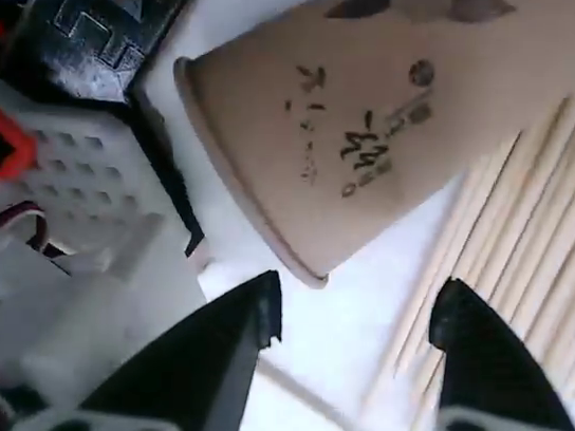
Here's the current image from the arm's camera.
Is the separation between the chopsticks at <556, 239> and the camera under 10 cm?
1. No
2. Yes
1
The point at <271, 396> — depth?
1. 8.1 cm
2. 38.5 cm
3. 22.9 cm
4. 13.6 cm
3
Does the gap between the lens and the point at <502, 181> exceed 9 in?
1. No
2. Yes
1
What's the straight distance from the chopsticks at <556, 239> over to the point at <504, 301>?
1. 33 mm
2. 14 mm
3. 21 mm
1
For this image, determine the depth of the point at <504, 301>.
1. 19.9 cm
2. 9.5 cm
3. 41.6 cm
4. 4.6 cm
1
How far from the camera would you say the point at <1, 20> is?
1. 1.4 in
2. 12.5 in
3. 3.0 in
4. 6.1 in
4
